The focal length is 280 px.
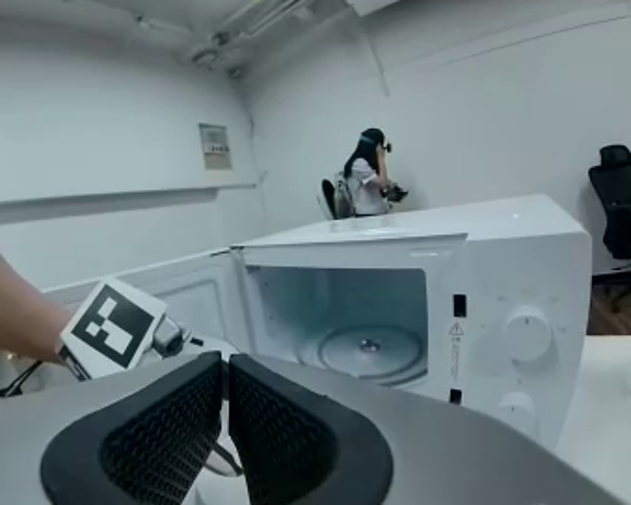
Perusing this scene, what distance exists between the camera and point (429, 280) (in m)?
0.277

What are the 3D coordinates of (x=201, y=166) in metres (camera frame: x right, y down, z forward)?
(-1.149, -0.888, 2.654)

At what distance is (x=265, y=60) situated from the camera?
9.651 ft

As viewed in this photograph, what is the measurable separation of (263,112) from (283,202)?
3.760ft

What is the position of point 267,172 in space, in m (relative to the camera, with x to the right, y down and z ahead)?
(-0.569, -0.986, 3.360)

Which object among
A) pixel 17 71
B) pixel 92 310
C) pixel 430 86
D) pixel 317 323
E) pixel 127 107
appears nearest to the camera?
pixel 92 310

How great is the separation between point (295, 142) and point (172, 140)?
1.400 meters

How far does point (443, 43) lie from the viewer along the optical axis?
221.9cm

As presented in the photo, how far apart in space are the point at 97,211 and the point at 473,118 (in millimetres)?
3335

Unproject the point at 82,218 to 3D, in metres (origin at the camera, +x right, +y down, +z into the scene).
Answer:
(-1.778, -0.220, 1.676)

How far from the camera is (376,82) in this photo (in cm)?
257.0

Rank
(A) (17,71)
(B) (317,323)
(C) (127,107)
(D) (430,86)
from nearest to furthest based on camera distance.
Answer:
(B) (317,323) < (A) (17,71) < (C) (127,107) < (D) (430,86)

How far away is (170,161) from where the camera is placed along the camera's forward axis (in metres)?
2.321

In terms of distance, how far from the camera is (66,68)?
1.366 m

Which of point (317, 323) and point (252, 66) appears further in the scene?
point (252, 66)

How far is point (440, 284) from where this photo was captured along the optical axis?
27.0cm

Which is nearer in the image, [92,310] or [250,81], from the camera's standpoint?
[92,310]

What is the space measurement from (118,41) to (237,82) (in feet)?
5.314

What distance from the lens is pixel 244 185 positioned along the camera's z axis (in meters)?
3.203

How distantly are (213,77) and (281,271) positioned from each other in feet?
10.585

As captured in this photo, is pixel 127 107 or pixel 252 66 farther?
pixel 252 66

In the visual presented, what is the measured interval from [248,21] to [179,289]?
310.8cm

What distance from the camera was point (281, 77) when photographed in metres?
2.928
